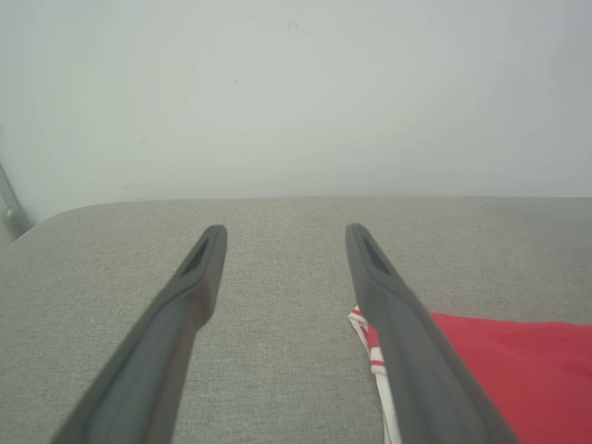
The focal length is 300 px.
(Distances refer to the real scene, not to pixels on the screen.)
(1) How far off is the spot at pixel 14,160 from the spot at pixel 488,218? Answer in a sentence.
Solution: A straight line from the spot at pixel 488,218 to the spot at pixel 14,160 would be 973 millimetres long.
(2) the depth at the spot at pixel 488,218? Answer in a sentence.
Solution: The distance from the camera to the spot at pixel 488,218 is 439 millimetres.
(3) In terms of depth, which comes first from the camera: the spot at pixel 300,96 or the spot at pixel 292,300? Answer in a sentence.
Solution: Between the spot at pixel 300,96 and the spot at pixel 292,300, the one closer to the camera is the spot at pixel 292,300.
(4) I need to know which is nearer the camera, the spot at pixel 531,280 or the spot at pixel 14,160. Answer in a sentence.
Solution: Between the spot at pixel 531,280 and the spot at pixel 14,160, the one closer to the camera is the spot at pixel 531,280.
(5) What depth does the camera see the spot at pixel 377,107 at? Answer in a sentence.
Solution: The distance between the lens and the spot at pixel 377,107 is 618 millimetres.
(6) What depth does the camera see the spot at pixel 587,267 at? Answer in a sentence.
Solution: Judging by eye, the spot at pixel 587,267 is 339 millimetres from the camera.
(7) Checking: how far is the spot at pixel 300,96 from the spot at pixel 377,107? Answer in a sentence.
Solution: The 3D distance between the spot at pixel 300,96 and the spot at pixel 377,107 comes to 161 millimetres.
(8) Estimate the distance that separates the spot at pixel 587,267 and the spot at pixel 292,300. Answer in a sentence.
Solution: As the crow flies, the spot at pixel 587,267 to the spot at pixel 292,300 is 347 millimetres.
